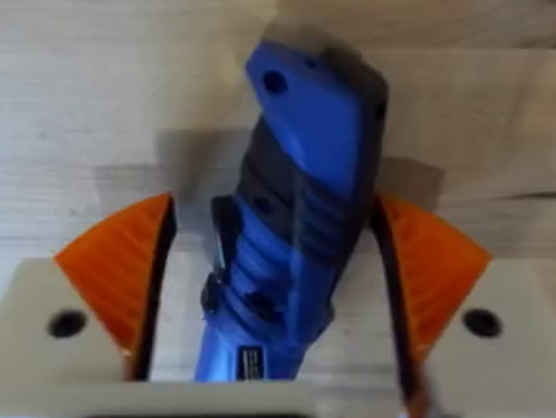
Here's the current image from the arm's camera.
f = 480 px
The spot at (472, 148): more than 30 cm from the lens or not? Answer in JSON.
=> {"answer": false}
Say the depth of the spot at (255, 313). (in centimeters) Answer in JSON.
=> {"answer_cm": 18.8}
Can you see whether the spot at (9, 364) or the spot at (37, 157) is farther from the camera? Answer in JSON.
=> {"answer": "spot at (37, 157)"}
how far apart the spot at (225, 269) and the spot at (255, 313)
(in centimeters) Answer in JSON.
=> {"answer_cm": 2.1}
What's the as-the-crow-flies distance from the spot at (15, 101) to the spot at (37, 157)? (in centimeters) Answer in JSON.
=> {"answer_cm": 2.4}
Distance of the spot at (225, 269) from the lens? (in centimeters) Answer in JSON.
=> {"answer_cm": 19.0}
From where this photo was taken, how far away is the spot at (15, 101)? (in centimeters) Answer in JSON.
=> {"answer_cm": 17.6}
